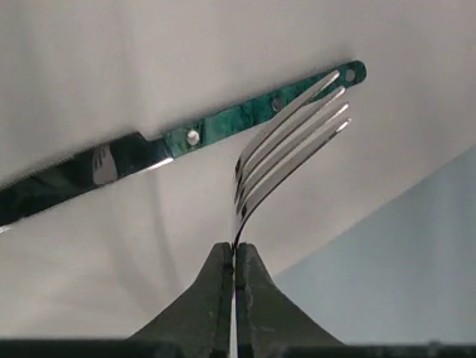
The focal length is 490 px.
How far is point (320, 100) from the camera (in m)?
0.26
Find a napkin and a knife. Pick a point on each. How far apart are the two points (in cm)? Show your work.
Napkin: at (59, 5), depth ≈ 18.9 cm
Knife: at (122, 155), depth ≈ 20.7 cm
Difference across the image ≈ 6.0 cm
Depth difference = 20.7 - 18.9 = 1.8 cm
Straight-line distance = √(difference across the image² + depth difference²) = √(6.0² + 1.8²) = 6.3 cm
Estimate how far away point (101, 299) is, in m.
0.21
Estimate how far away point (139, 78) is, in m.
0.21
